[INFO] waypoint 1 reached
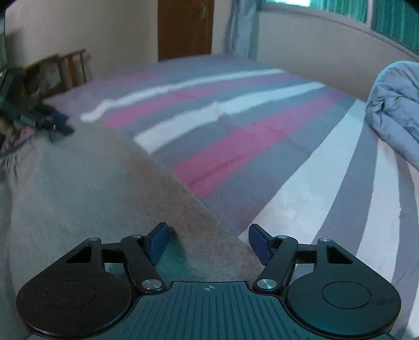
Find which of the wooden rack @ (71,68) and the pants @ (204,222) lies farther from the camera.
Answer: wooden rack
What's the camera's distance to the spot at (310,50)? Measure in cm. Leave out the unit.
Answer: 90.9
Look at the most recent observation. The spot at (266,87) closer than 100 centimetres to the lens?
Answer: Yes
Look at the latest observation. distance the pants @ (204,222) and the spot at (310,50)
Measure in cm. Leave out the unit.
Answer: 128.6
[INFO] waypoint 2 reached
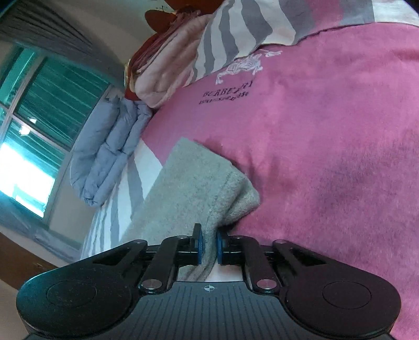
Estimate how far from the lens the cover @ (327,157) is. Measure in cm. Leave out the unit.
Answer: 10.6
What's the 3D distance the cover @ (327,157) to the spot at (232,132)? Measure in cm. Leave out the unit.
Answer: 11.9
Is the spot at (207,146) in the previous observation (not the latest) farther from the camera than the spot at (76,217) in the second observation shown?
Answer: No
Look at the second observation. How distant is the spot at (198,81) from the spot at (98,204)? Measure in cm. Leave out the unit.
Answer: 70.0
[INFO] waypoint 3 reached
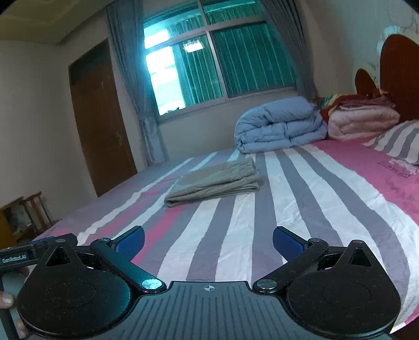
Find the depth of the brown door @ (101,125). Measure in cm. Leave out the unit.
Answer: 199.1
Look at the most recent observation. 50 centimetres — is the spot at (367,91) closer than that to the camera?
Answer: No
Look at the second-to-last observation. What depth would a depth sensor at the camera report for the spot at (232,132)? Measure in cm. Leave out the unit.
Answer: 20.7
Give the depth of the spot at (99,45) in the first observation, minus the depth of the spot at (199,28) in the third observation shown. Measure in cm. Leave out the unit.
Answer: -29.0
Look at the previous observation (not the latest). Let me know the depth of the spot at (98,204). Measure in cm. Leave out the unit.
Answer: 79.0
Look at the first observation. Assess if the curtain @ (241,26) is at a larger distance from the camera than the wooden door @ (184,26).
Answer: No
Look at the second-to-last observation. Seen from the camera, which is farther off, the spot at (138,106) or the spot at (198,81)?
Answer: spot at (138,106)
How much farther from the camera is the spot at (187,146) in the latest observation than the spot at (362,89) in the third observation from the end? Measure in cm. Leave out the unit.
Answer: 111.3
